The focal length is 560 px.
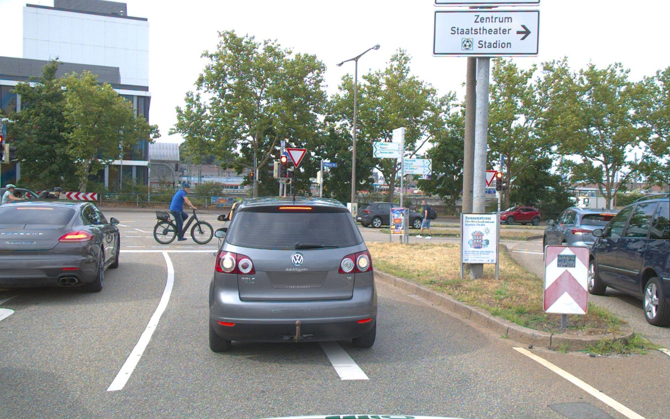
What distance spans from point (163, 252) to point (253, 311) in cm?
1100

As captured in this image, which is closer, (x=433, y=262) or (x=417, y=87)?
(x=433, y=262)

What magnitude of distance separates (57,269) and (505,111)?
45722mm

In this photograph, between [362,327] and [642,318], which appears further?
[642,318]

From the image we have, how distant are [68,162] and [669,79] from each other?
190ft

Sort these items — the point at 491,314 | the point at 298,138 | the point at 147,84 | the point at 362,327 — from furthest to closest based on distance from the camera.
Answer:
the point at 147,84, the point at 298,138, the point at 491,314, the point at 362,327

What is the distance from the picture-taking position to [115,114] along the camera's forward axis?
41122 mm

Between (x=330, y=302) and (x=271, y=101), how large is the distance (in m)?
42.2

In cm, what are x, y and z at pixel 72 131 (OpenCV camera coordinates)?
(-1969, -520, 4147)

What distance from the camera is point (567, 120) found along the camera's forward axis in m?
48.7

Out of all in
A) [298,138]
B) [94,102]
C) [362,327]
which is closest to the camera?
[362,327]

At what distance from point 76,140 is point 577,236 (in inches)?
1391

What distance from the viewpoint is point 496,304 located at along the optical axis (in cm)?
780

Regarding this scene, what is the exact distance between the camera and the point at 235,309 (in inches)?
209

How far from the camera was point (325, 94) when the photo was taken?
4403cm

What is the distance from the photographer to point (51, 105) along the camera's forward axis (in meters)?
39.9

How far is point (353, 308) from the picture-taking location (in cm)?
540

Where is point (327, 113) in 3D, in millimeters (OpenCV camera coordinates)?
(-1061, -6968, 44333)

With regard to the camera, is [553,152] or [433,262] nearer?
[433,262]

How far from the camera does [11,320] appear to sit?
701cm

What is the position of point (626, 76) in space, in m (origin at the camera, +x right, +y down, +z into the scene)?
(26.61, -11.46, 52.49)

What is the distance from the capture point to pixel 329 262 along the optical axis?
541 centimetres

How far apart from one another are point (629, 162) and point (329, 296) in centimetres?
5996
